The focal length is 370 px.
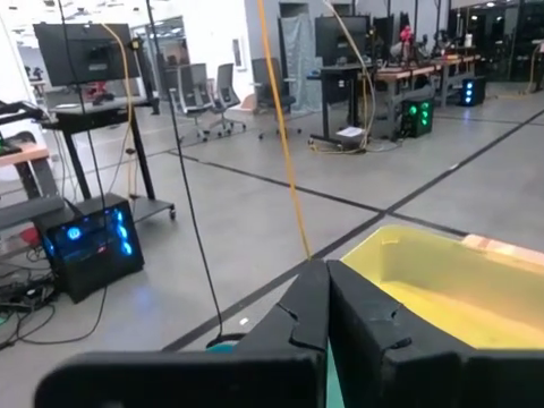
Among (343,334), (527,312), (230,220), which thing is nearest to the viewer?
(343,334)

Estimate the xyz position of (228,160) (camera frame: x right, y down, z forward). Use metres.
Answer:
(-0.508, -0.515, 4.376)

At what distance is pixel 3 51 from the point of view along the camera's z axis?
3.614 m

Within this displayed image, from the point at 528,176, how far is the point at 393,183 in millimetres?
1164

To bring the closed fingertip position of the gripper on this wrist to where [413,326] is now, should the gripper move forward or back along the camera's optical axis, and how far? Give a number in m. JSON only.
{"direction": "back", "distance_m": 0.044}

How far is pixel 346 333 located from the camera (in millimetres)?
78

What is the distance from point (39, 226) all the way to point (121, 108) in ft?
3.181

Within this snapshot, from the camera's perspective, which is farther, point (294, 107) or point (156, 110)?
point (294, 107)

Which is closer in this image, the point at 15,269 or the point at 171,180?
the point at 15,269

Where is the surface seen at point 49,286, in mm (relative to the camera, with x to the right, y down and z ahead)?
(-1320, 489, 2233)

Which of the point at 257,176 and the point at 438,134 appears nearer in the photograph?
the point at 257,176

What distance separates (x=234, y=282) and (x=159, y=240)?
2.791ft

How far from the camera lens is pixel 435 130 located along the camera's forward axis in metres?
4.597

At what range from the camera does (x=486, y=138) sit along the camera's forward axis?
4089mm

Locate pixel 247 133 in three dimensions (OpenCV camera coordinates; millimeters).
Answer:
(-352, -1045, 5459)

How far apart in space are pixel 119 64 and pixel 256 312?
186.7 cm

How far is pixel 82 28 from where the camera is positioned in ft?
7.585

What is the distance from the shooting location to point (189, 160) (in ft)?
14.886

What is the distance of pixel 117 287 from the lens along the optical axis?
2.244 meters

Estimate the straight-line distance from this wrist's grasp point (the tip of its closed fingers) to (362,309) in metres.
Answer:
0.037

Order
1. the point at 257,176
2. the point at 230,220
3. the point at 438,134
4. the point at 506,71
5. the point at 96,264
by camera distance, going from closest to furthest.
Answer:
the point at 96,264 < the point at 230,220 < the point at 257,176 < the point at 438,134 < the point at 506,71

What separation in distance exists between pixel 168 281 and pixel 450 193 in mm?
2279

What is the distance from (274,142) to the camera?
4913mm

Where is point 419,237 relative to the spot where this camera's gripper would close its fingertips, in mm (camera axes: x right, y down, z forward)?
(142, 16, 274)

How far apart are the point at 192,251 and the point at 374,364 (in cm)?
256.7

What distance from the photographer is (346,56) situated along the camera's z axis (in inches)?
164.95

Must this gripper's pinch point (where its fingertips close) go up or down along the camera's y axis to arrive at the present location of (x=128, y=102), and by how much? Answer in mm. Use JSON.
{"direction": "up", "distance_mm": 708}
